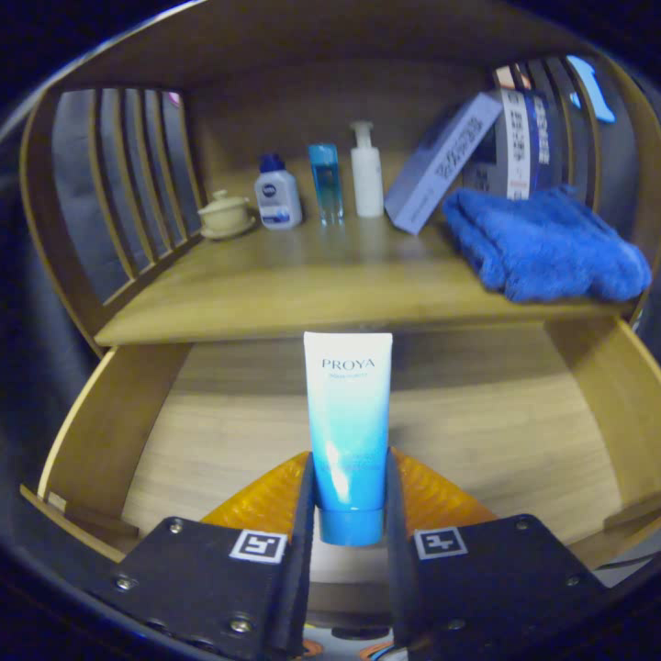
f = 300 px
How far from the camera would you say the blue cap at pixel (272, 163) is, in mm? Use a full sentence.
From the viewpoint of this photo, the blue cap at pixel (272, 163) is 334 millimeters away.
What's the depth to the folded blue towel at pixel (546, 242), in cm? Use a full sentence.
The camera is separated from the folded blue towel at pixel (546, 242) by 18.0 centimeters.
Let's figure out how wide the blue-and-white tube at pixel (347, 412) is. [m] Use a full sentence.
From the image, the width of the blue-and-white tube at pixel (347, 412) is estimated at 0.033 meters.
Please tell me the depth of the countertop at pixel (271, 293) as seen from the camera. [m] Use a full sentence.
In camera coordinates, the countertop at pixel (271, 293) has a depth of 0.254 meters.
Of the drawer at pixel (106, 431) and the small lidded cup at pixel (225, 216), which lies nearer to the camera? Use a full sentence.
Between the drawer at pixel (106, 431) and the small lidded cup at pixel (225, 216), the one closer to the camera is the drawer.
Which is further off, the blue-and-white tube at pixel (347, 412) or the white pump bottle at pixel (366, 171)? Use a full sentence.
When the blue-and-white tube at pixel (347, 412) and the white pump bottle at pixel (366, 171) are compared by camera distance, the farther is the white pump bottle.
